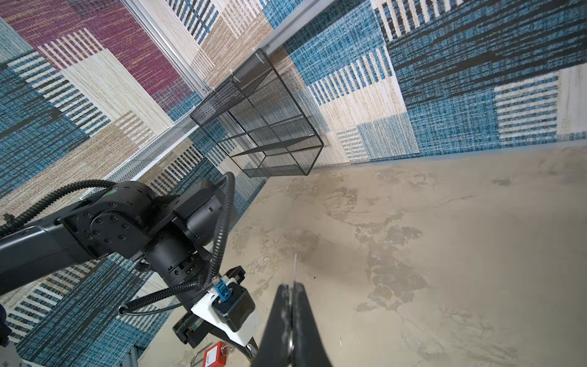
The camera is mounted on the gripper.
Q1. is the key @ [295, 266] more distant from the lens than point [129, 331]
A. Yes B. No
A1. B. No

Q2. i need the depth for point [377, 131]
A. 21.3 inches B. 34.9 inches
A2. A. 21.3 inches

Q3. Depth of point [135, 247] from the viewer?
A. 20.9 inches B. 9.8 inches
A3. B. 9.8 inches

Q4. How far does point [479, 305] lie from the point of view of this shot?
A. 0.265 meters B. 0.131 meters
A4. A. 0.265 meters

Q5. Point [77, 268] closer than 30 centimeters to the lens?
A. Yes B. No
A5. B. No

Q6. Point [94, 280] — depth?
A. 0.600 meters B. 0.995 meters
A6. A. 0.600 meters

